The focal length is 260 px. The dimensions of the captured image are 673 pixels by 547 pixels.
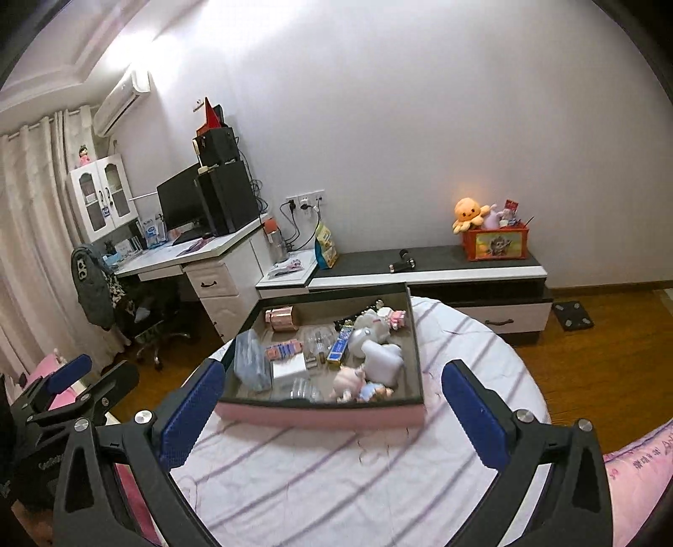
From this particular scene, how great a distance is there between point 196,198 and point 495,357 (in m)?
1.687

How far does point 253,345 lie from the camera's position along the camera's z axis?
1.190 ft

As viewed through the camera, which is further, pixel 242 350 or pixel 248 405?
pixel 242 350

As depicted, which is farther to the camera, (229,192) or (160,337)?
(160,337)

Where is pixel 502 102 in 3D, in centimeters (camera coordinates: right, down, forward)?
(85.4, -92.8, 82.4)

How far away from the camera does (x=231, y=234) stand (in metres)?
1.234

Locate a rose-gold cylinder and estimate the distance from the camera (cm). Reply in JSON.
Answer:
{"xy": [280, 316], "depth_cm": 44.8}

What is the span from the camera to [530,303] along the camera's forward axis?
3.092 feet

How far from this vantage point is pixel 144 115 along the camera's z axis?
52.15 inches

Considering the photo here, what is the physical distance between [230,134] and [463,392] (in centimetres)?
155.3

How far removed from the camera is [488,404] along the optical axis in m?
0.071

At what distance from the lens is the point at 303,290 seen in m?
1.274

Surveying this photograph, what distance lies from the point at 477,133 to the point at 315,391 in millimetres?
1338

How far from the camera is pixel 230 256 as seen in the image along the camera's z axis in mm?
1175

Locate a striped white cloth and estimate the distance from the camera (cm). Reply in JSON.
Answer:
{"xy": [336, 471], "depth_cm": 23.1}

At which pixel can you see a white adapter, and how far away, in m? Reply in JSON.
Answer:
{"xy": [288, 364], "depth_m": 0.363}

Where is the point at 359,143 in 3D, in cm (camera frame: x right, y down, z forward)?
(14.0, -74.2, 117.9)

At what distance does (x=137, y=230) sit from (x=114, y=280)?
0.729 meters

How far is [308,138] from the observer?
1223mm

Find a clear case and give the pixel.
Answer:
(252, 360)

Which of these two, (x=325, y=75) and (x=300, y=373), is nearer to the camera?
(x=300, y=373)
